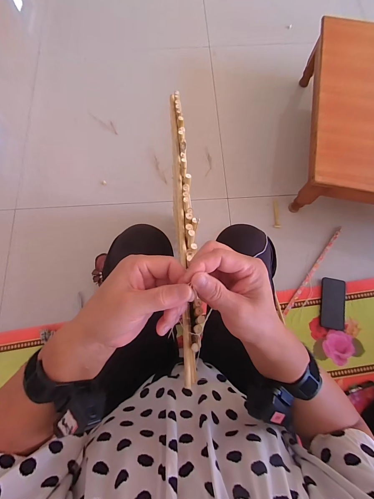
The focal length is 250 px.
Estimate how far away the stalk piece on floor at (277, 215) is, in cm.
92.4
